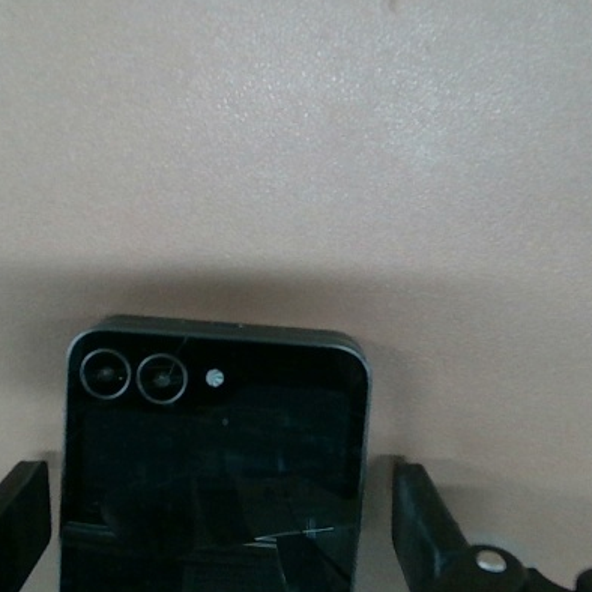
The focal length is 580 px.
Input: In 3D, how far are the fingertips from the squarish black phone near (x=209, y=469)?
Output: Approx. 0.031 meters
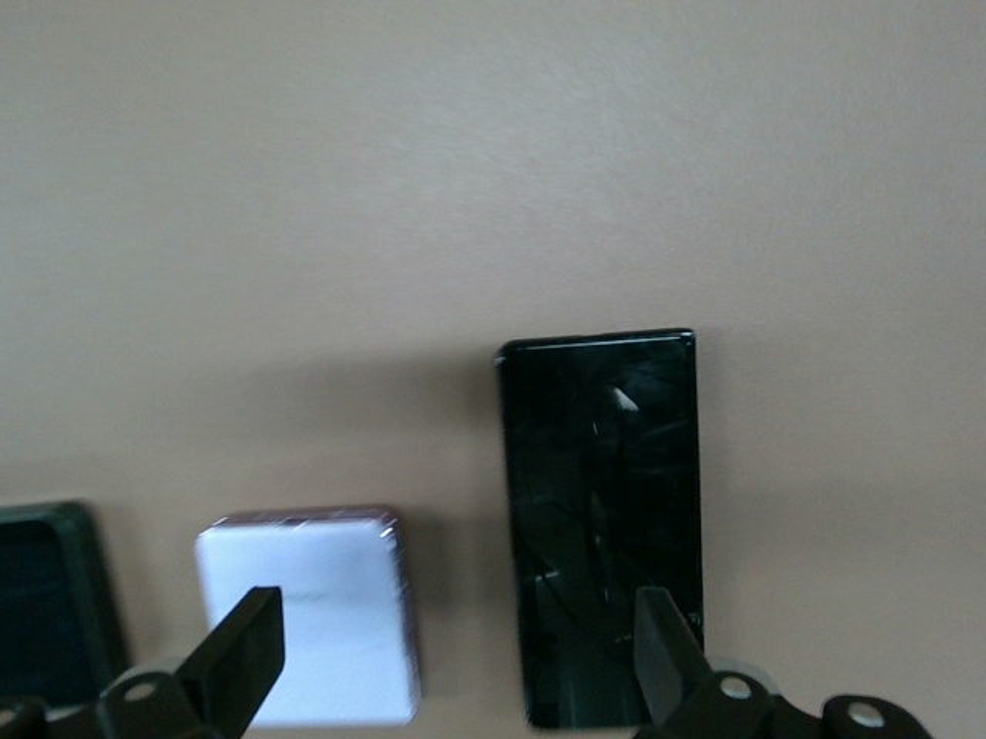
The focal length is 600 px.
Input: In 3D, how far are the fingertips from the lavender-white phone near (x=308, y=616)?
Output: Approx. 0.090 meters
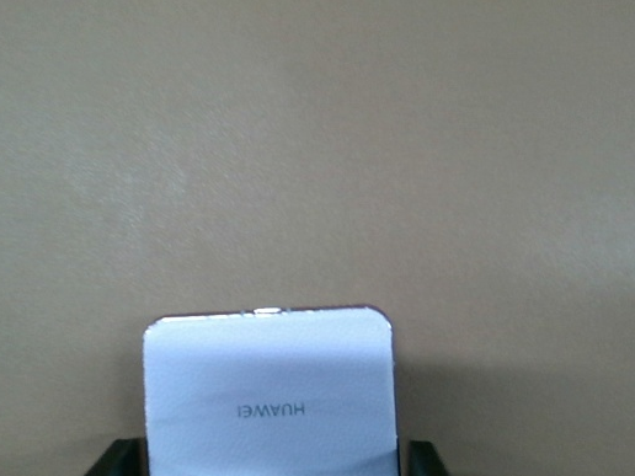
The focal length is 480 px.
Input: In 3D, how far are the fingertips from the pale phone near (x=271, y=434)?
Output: Approx. 0.038 meters
